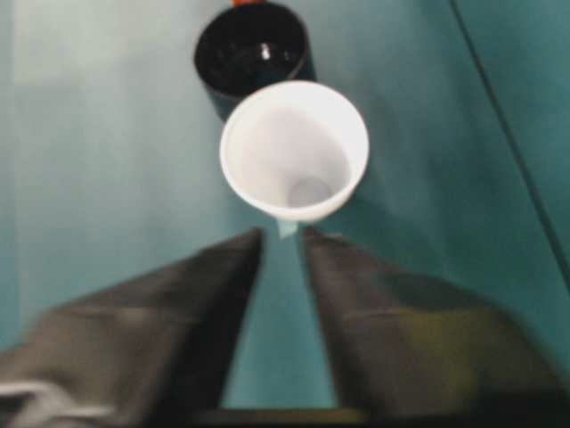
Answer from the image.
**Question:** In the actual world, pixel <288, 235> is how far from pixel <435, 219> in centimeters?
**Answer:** 9.2 cm

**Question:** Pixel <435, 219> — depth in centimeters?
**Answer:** 34.4 cm

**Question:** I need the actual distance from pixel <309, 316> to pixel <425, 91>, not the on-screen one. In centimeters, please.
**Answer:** 17.2 cm

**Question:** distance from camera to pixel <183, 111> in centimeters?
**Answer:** 40.0 cm

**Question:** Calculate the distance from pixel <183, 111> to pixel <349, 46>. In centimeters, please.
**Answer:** 12.8 cm

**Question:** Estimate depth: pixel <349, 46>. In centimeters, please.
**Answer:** 39.8 cm

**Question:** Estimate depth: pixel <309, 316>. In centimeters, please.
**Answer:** 33.5 cm

